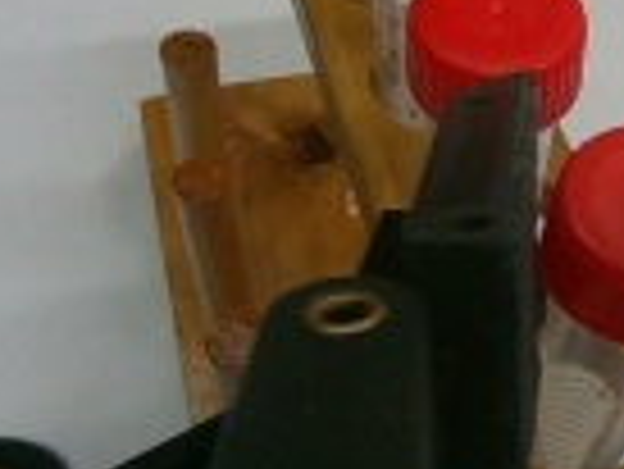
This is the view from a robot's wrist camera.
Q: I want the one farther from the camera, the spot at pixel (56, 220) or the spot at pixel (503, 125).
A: spot at pixel (56, 220)
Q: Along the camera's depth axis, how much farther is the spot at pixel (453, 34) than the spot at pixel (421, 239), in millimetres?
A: 25
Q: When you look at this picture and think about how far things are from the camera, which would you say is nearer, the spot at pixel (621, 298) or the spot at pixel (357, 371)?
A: spot at pixel (357, 371)
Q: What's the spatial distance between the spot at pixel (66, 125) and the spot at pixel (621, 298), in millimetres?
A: 212
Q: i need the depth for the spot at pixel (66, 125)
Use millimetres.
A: 276
